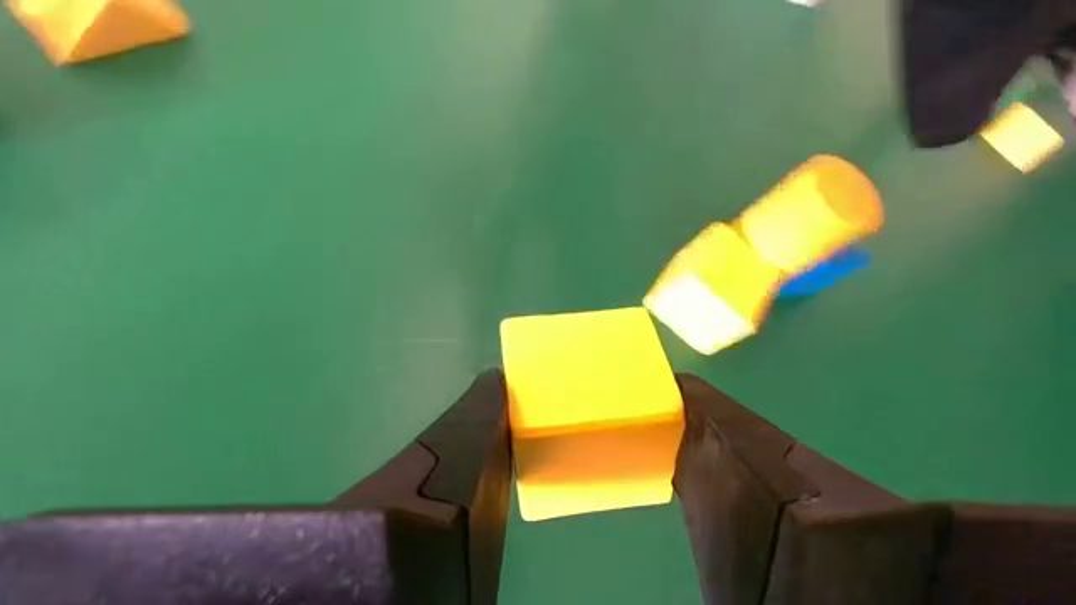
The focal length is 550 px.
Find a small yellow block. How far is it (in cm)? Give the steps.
Location: (715, 288)
Edges: (680, 335), (753, 249)
Size in pixels = √((753 − 680)² + (335 − 249)²) = 113 px
Physical size ≈ 3.9 cm
Distance = focal length × physical size ÷ size in pixels = 550 × 3.9 ÷ 113 = 19.0 cm
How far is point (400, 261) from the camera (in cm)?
17.8
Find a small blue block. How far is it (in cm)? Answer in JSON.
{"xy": [824, 279], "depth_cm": 21.9}
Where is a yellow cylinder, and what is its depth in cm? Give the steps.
Location: (816, 212)
Edges: (787, 177), (834, 253)
Size in pixels = √((834 − 787)² + (253 − 177)²) = 89 px
Physical size ≈ 2.9 cm
Distance = focal length × physical size ÷ size in pixels = 550 × 2.9 ÷ 89 = 17.9 cm
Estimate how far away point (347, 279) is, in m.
0.169
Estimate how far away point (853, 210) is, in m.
0.171
